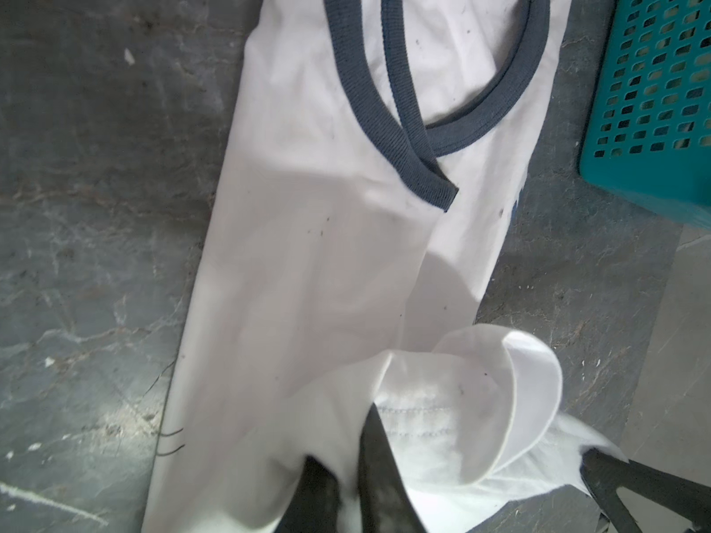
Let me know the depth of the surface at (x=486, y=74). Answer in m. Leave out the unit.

0.194

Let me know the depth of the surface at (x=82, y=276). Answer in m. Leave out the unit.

0.119

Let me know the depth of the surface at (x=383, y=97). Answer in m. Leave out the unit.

0.161

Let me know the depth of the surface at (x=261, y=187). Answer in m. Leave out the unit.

0.145

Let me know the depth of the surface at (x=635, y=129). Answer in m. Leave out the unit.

0.237

